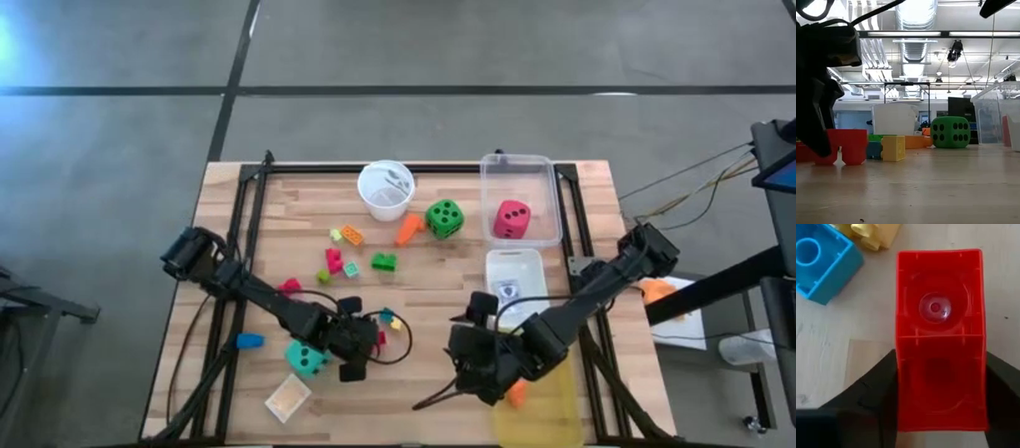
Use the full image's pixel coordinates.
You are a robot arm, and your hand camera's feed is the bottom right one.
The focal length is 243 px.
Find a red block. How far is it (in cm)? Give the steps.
Position in the image: (941, 329)
Edge pixels: (938, 250), (941, 430)
Size in pixels = sqrt((941 - 938)**2 + (430 - 250)**2) = 180 px
Physical size ~ 6.5 cm
Distance = focal length * physical size / size in pixels = 243 * 6.5 / 180 = 8.8 cm
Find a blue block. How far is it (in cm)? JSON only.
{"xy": [809, 254], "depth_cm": 11.2}
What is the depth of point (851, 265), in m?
0.117
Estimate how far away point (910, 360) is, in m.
0.088
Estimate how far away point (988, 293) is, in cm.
12.4
